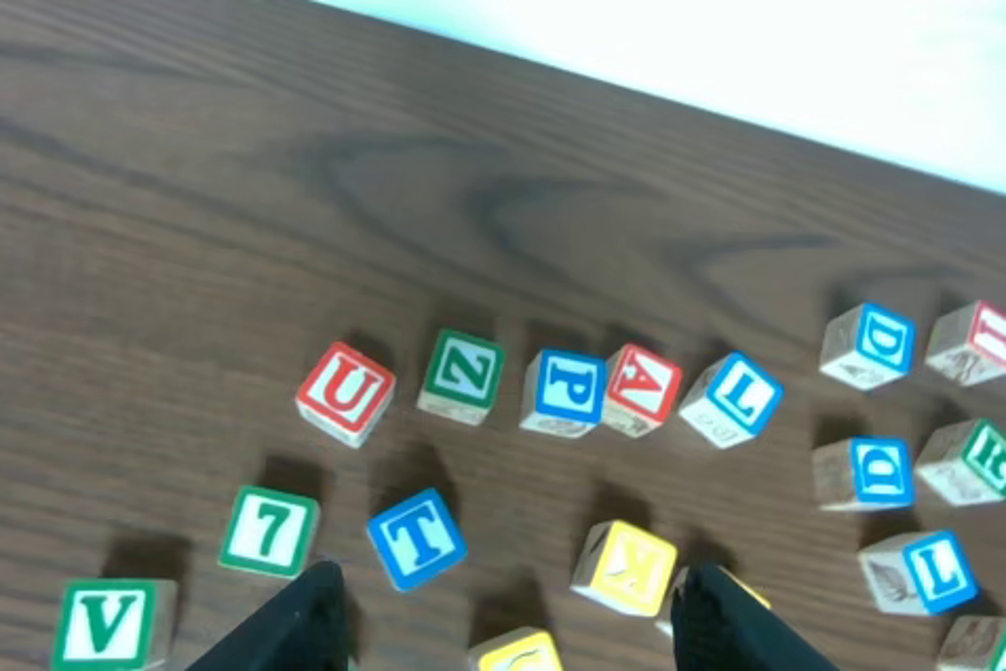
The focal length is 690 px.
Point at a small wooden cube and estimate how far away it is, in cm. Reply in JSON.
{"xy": [996, 663], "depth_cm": 30.0}
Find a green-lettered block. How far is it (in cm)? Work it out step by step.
Pixel: (275, 518)
Opposite edges: (231, 523), (311, 543)
Size in pixels = sqrt((311 - 231)^2 + (543 - 523)^2) = 82 px
True size: about 3.0 cm
Distance = focal length * true size / size in pixels = 690 * 3.0 / 82 = 25.2 cm
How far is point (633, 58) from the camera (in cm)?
38.0
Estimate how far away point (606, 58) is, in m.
0.383
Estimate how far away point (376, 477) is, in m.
0.300
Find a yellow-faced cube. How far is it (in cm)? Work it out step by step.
Pixel: (625, 566)
Opposite edges: (584, 551), (666, 585)
Size in pixels = sqrt((666 - 584)^2 + (585 - 551)^2) = 89 px
True size: about 3.6 cm
Distance = focal length * true size / size in pixels = 690 * 3.6 / 89 = 27.9 cm
